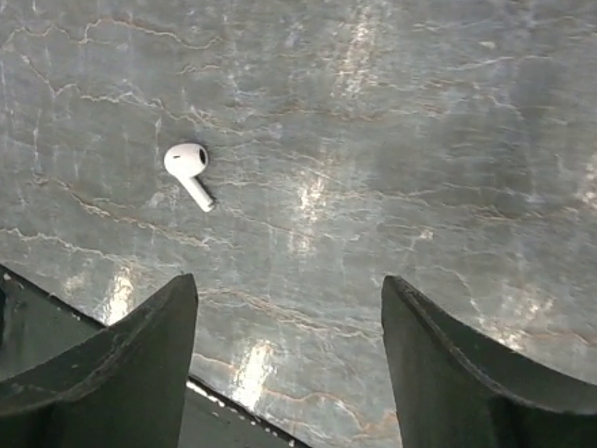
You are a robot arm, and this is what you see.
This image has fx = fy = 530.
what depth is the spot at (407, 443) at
Approx. 11.6 cm.

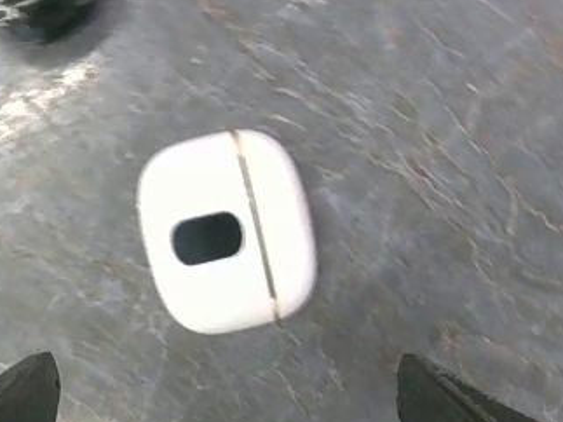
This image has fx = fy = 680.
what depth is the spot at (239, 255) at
Approx. 17.8 cm.

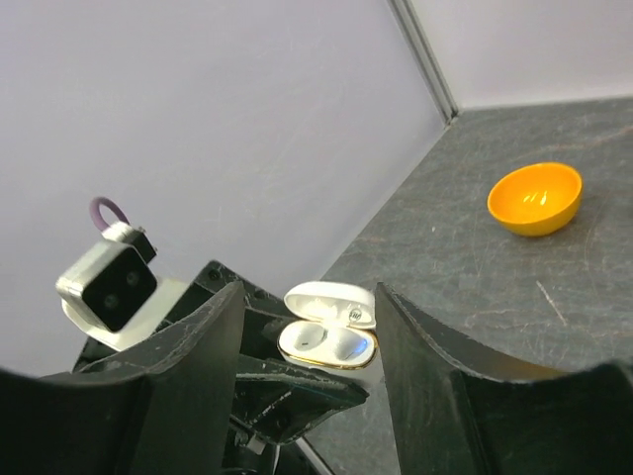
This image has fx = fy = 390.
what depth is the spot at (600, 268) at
Approx. 44.3 cm.

